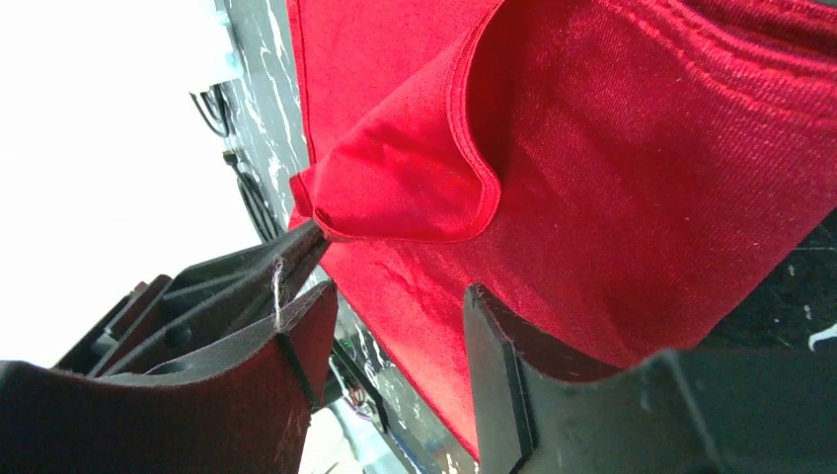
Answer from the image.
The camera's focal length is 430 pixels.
The distance from the fingertips to the cloth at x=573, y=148 is 7.4 centimetres.
